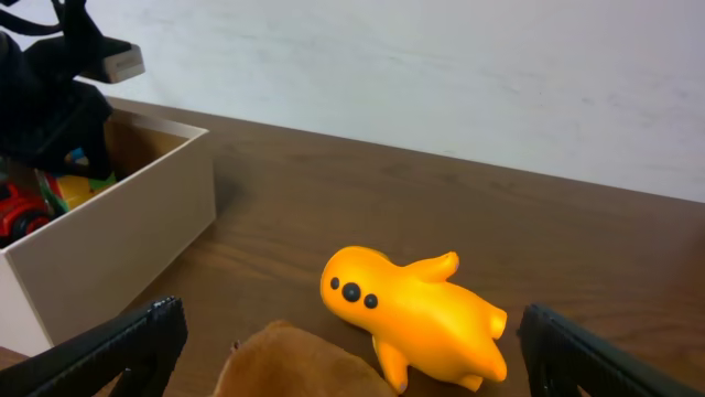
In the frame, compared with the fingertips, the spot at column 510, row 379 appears lower.
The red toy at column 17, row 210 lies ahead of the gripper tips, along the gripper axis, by 193mm.
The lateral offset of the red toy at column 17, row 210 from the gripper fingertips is 282mm left.
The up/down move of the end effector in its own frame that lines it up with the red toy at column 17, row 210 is 63mm down.
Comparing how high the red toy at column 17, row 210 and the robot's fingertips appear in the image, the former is higher.
